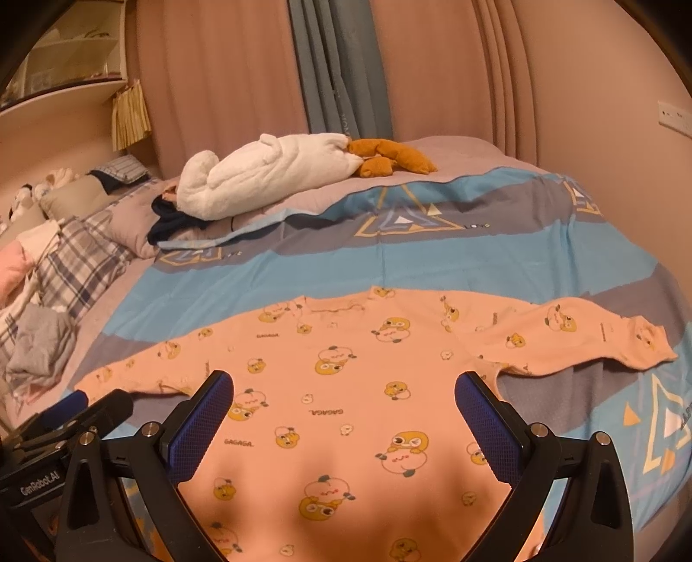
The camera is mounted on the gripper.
Q: Please report the distance between the lens and the spot at column 387, row 78. I need it in cm.
A: 99.2 centimetres
Q: Determine the distance from the spot at column 315, row 320 to the spot at column 452, row 202. I need it in cm.
A: 44.9 centimetres
Q: At what distance from the camera does the spot at column 373, row 384 appear, in cm?
A: 29.3 centimetres
Q: Distance of the spot at column 452, row 202 from the lens, in cm?
A: 59.0 centimetres
Q: farther from camera: the spot at column 229, row 100 than the spot at column 464, row 285?
A: yep
Q: distance from camera to the spot at column 315, row 320, in cm?
A: 40.0 centimetres
Q: In the actual world, the spot at column 373, row 384 is how far from the spot at column 387, row 78, in cm?
A: 139.0 centimetres
